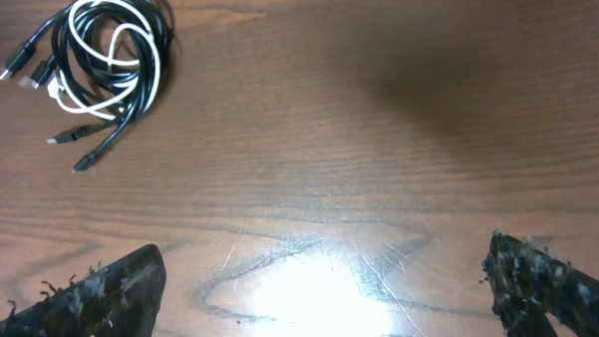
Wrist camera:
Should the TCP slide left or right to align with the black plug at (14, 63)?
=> left
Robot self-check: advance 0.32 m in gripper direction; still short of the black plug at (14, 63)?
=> no
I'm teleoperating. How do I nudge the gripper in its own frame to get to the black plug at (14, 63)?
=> left by 0.282 m; up by 0.026 m; forward by 0.233 m
